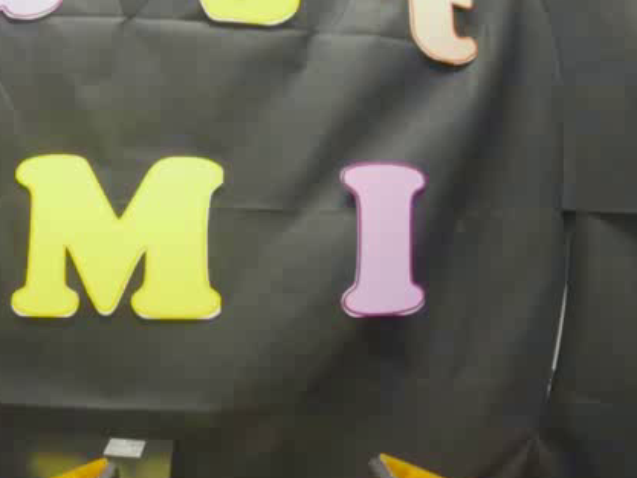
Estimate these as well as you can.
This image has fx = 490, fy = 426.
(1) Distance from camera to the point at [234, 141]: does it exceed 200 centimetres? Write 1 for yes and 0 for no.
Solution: 0
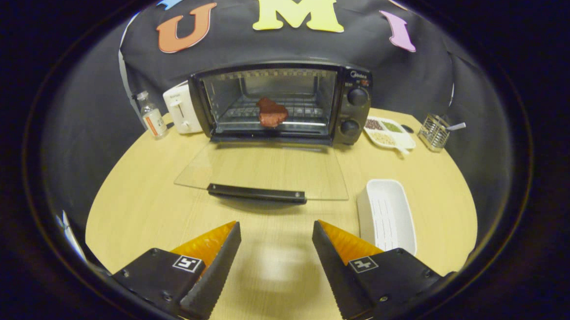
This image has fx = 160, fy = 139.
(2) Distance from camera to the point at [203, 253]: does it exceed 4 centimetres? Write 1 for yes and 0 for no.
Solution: 1
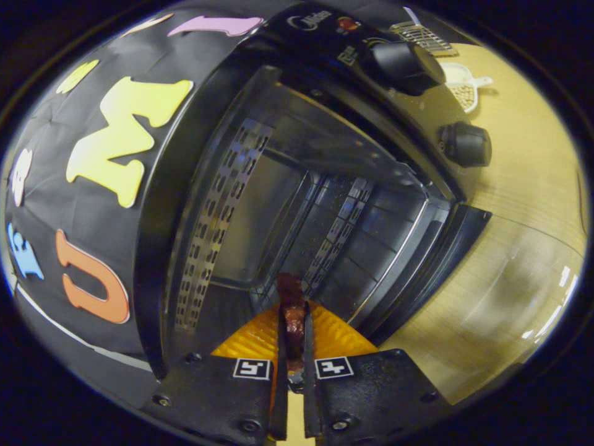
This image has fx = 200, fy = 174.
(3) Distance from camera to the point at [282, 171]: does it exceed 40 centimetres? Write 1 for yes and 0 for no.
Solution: 0
